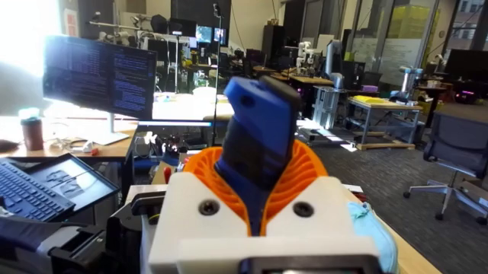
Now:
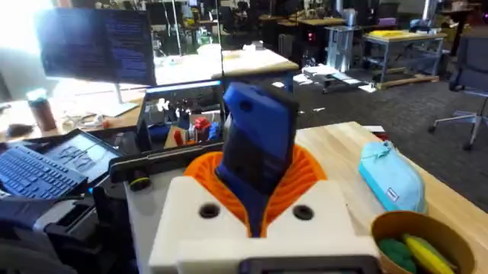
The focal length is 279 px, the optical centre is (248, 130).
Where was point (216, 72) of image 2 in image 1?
[209, 114]
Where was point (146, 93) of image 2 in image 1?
[138, 125]
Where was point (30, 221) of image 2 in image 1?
[35, 243]
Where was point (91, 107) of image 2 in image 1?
[82, 133]
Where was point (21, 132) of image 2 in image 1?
[6, 148]
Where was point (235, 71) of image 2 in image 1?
[227, 116]
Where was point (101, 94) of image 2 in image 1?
[93, 121]
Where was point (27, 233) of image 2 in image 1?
[28, 255]
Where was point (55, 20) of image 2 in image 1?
[65, 47]
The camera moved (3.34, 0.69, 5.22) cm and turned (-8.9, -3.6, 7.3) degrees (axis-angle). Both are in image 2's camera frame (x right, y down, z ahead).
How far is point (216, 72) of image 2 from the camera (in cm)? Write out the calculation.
Same point in image 1: (209, 114)
Lens distortion: small
Corrected for the turn = (209, 114) rotated by (8.9, 3.6, -7.3) degrees = (222, 74)
Parallax in x = 222 - 216 = 6 px, too small to triangulate
Depth by eye ≈ 205.1 cm
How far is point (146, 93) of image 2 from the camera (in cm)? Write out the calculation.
Same point in image 1: (138, 125)
Lens distortion: small
Corrected for the turn = (138, 125) rotated by (8.9, 3.6, -7.3) degrees = (154, 95)
Parallax in x = 154 - 146 = 8 px, too small to triangulate
Depth by eye ≈ 171.7 cm
